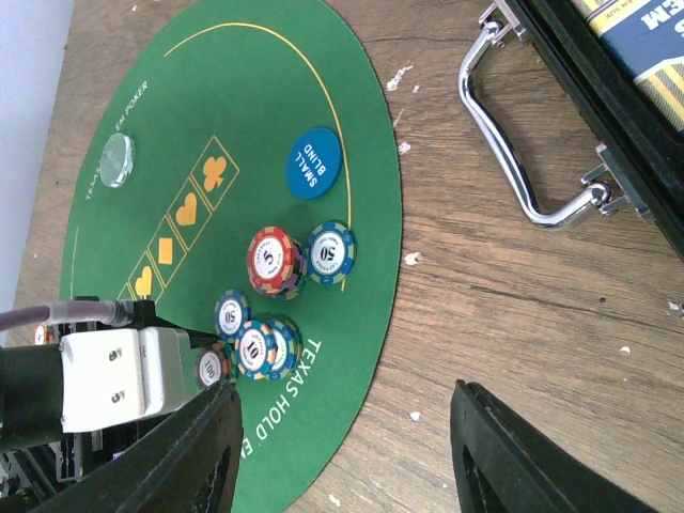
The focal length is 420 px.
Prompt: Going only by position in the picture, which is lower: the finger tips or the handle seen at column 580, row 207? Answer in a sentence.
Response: In the picture, the finger tips appear lower than the handle seen at column 580, row 207.

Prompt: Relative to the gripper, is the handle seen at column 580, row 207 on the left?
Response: No.

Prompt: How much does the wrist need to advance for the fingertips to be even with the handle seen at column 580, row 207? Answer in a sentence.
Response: The forward offset of the handle seen at column 580, row 207 from the gripper's fingertips along the gripper's pointing direction is 9.1 cm.

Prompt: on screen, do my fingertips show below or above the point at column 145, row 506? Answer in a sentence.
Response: The fingertips appear above the point at column 145, row 506 in the picture.

